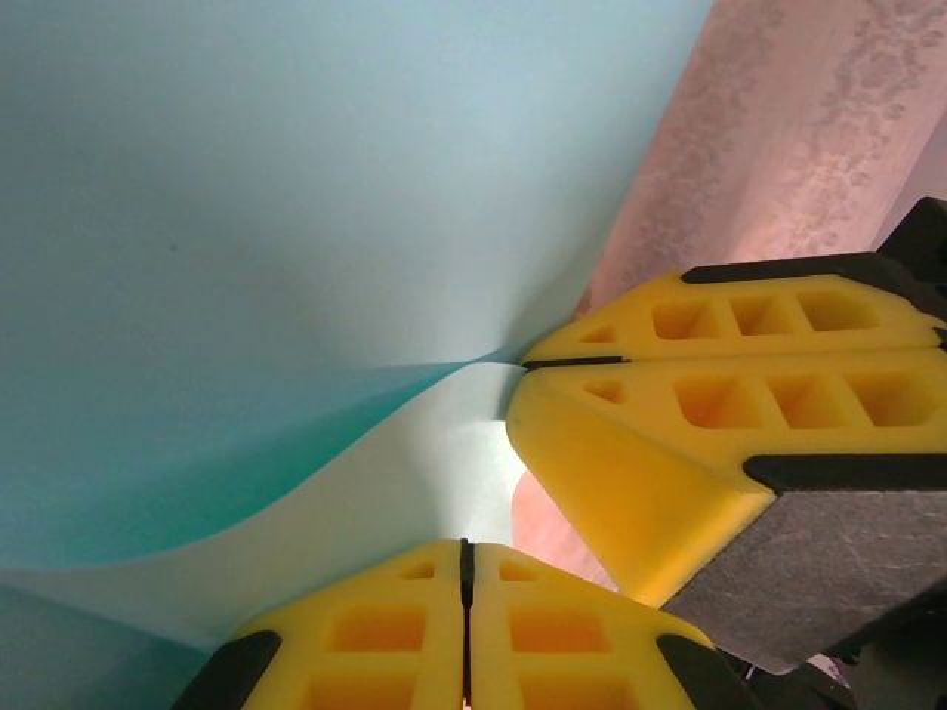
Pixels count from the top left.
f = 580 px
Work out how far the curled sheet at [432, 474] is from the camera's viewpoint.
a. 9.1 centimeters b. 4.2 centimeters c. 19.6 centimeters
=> a
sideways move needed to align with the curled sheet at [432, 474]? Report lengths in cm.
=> 0.6 centimeters left.
